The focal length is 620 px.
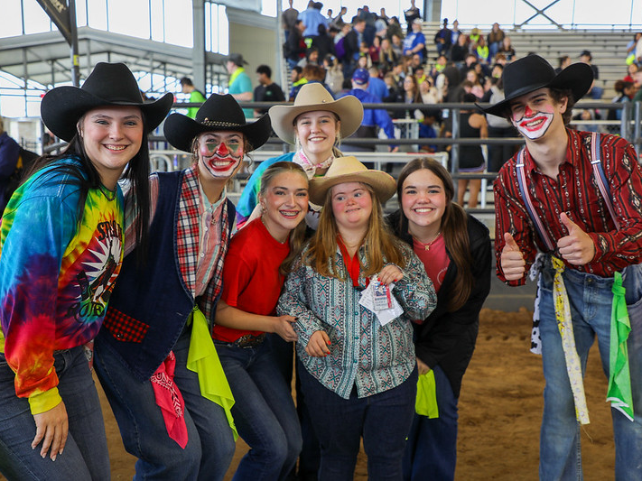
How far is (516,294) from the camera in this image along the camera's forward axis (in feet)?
22.6

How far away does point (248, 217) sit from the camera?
331cm

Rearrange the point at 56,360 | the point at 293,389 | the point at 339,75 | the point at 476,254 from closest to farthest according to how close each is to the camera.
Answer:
the point at 56,360 < the point at 476,254 < the point at 293,389 < the point at 339,75

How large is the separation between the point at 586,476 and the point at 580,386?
3.64 feet

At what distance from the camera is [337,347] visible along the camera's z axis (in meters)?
2.73

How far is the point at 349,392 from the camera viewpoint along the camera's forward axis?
268cm

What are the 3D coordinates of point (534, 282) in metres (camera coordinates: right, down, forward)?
(2.31, 0.46, 6.79)

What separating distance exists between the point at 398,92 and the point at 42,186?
997 cm

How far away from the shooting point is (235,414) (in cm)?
273

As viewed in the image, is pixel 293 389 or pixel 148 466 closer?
pixel 148 466

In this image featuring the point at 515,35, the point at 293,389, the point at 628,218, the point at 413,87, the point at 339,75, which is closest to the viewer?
the point at 628,218

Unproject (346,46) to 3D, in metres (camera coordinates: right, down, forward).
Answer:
(0.62, -4.77, 15.30)

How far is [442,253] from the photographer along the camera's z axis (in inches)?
120

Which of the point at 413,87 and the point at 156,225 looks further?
the point at 413,87

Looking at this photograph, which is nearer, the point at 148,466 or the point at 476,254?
the point at 148,466

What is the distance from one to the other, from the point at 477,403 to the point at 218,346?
8.05ft

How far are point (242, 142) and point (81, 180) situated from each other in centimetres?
91

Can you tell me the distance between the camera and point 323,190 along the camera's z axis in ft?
9.81

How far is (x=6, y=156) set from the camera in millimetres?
6370

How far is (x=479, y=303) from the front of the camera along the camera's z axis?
3108 mm

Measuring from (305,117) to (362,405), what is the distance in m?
1.71

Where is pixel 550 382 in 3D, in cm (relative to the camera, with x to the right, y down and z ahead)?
(104, 64, 284)

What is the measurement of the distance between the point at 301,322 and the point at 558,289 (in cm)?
116
